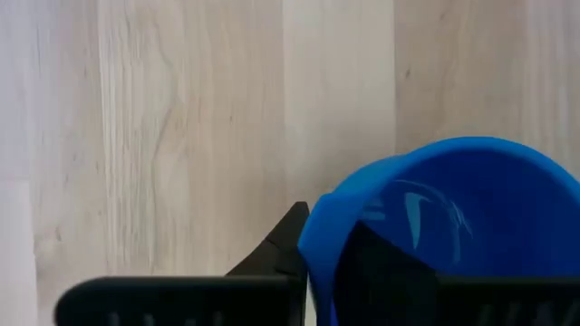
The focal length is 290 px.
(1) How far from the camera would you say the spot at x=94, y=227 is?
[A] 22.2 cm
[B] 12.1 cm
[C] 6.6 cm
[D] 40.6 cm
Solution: B
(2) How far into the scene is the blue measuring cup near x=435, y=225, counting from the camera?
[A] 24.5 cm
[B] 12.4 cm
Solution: B
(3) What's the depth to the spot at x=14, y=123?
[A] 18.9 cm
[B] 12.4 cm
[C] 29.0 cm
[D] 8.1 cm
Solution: B
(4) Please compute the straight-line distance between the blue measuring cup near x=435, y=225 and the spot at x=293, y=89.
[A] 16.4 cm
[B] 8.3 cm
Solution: B
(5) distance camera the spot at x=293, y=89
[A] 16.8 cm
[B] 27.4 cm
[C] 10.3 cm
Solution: C
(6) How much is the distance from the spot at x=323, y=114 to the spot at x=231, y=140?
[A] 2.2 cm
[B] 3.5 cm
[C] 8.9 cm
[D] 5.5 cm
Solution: B
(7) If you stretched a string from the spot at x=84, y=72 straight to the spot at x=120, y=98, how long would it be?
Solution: 1.8 cm
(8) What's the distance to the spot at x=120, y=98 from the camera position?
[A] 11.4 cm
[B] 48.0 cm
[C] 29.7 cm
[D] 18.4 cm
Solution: A
